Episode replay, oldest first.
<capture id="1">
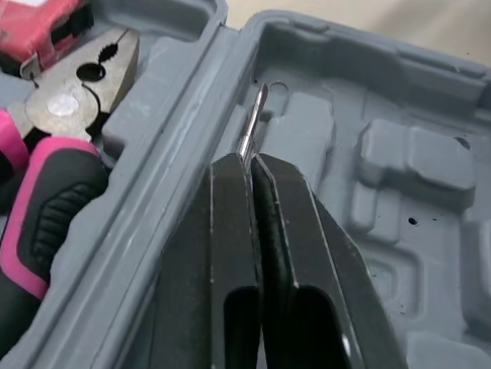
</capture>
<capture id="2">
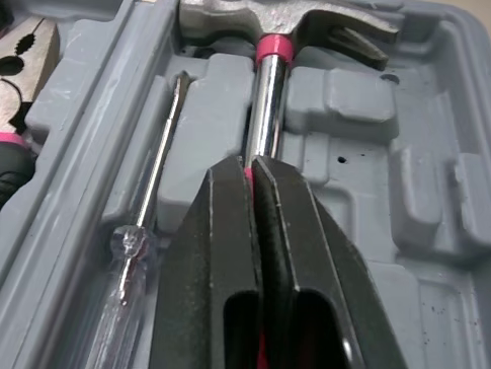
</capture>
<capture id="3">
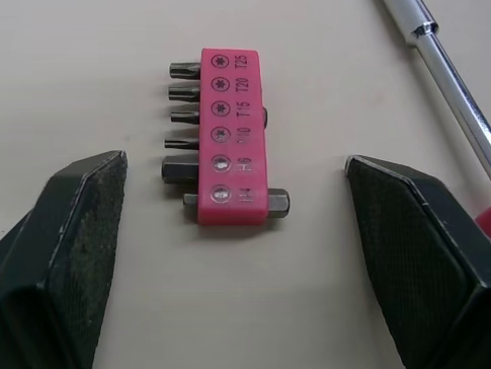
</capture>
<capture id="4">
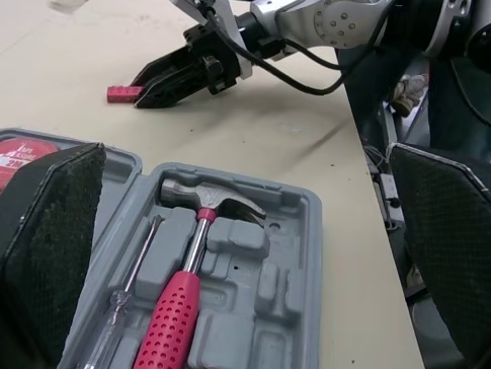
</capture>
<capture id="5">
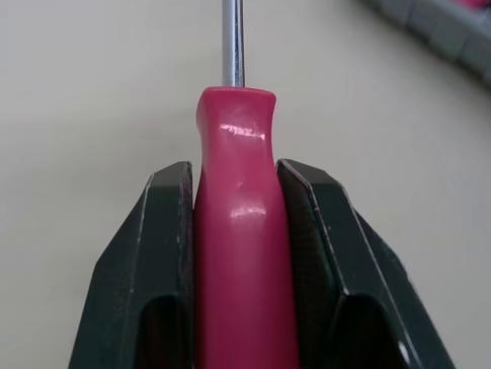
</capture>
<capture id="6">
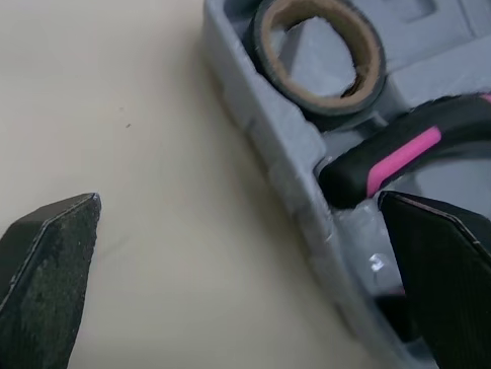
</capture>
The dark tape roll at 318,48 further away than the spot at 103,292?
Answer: yes
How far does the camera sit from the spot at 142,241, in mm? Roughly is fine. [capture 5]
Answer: The distance between the lens and the spot at 142,241 is 62mm.
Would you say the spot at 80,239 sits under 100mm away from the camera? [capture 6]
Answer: yes
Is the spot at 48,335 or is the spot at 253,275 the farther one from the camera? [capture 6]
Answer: Seen from the camera, of the spot at 48,335 and the spot at 253,275 the further one is the spot at 253,275.
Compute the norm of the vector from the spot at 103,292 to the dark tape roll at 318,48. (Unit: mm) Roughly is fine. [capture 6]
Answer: The dark tape roll at 318,48 lies at a distance from the spot at 103,292 of about 86mm.
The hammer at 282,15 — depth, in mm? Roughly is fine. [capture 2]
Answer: From where the picture was taken, the hammer at 282,15 is about 133mm away.
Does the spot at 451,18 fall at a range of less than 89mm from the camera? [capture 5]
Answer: no
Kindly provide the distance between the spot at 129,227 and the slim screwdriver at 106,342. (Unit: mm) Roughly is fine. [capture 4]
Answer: A straight line from the spot at 129,227 to the slim screwdriver at 106,342 would be 73mm long.
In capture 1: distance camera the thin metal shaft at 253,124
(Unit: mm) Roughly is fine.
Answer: Relative to the camera, the thin metal shaft at 253,124 sits at a depth of 130mm.
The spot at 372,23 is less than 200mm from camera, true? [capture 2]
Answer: yes
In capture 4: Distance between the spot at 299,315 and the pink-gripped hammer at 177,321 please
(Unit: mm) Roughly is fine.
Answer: The Euclidean distance from the spot at 299,315 to the pink-gripped hammer at 177,321 measures 66mm.
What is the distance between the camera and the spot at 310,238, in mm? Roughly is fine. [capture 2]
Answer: In camera coordinates, the spot at 310,238 has a depth of 67mm.
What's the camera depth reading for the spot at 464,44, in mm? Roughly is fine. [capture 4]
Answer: The spot at 464,44 lies at roughly 331mm from the camera.
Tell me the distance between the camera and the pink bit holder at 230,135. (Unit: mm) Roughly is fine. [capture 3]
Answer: From where the picture was taken, the pink bit holder at 230,135 is about 96mm away.
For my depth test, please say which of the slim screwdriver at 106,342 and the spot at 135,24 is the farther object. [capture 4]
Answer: Measured from the camera, the farther of the slim screwdriver at 106,342 and the spot at 135,24 is the spot at 135,24.
